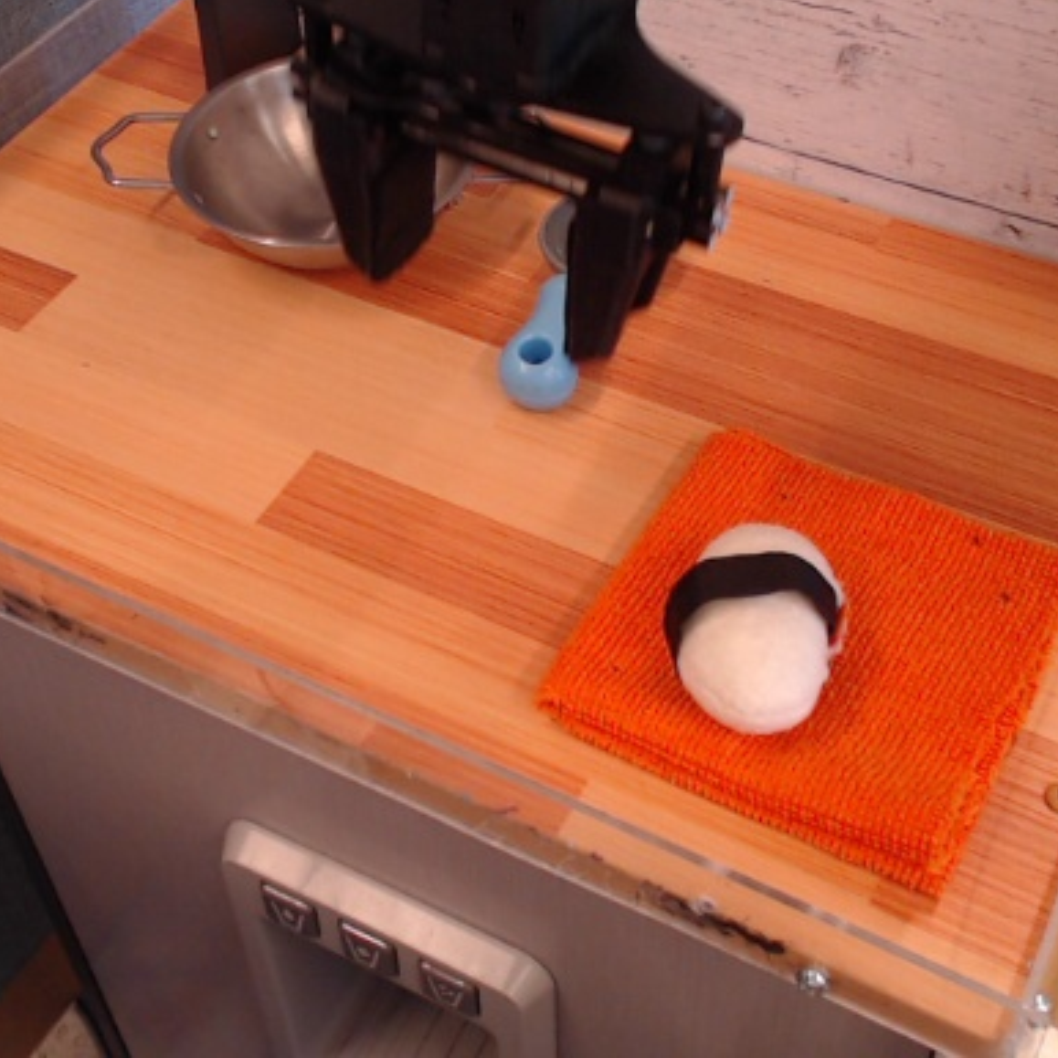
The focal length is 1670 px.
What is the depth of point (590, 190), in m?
0.334
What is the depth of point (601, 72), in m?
0.332
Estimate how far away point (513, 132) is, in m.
0.347
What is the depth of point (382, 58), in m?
0.354
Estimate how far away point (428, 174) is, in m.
0.386
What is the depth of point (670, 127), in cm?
32.0
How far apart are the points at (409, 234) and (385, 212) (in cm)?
1.7
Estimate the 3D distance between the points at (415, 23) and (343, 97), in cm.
2.2
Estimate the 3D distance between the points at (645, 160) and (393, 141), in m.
0.063
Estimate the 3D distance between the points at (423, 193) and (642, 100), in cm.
7.8
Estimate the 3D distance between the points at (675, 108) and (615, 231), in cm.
2.7
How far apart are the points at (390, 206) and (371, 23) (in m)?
0.048
